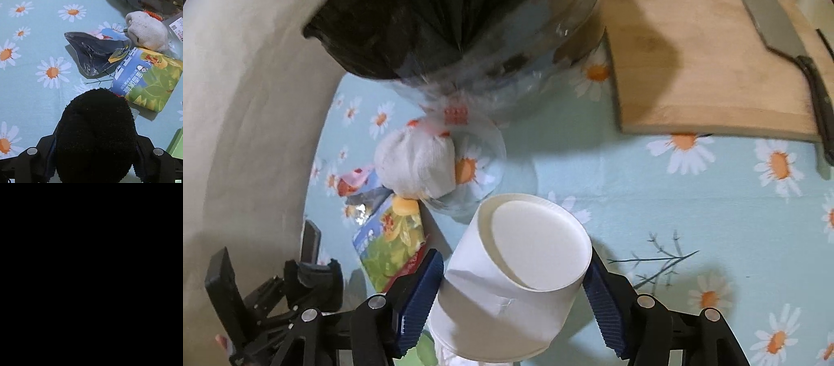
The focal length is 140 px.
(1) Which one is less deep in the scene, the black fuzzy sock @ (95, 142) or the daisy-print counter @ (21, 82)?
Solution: The black fuzzy sock.
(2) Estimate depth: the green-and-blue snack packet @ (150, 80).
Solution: 17.5 cm.
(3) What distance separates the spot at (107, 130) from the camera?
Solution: 7.5 cm.
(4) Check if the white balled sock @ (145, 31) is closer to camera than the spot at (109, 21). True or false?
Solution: True.
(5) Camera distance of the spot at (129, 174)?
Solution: 16.2 cm.
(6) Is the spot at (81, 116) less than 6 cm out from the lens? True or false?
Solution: False.
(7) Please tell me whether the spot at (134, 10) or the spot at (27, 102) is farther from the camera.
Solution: The spot at (134, 10).
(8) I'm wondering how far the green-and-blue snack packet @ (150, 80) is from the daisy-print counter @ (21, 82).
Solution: 18.6 cm.
